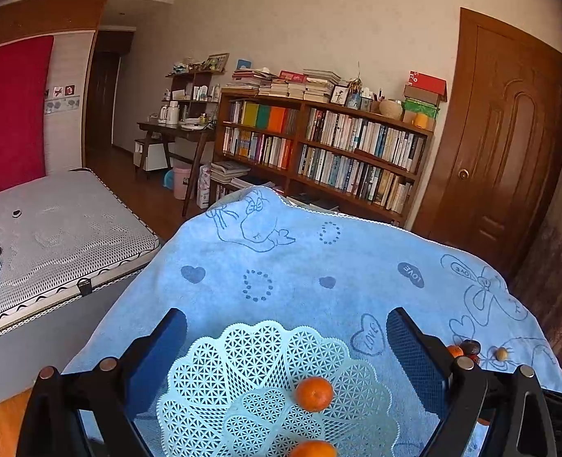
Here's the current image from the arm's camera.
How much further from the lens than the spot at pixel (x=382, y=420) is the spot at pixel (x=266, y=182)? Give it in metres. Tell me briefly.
1.9 metres.

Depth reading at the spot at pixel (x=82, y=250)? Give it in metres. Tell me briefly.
Looks like 0.9 metres.

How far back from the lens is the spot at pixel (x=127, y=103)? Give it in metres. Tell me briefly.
3.7 metres.

